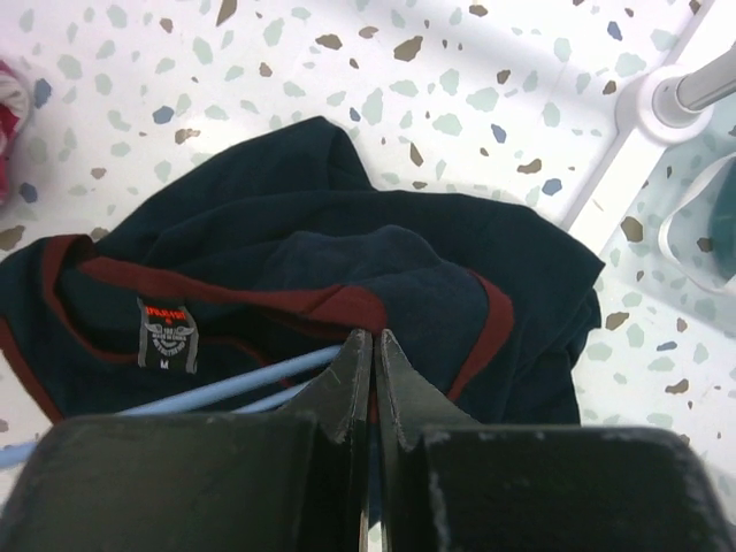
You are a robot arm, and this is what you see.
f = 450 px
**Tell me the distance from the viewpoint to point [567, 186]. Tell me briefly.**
Approximately 0.343 m.

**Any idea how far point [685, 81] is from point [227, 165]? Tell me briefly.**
Straight line: 0.311 m.

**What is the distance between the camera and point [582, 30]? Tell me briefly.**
About 0.338 m from the camera.

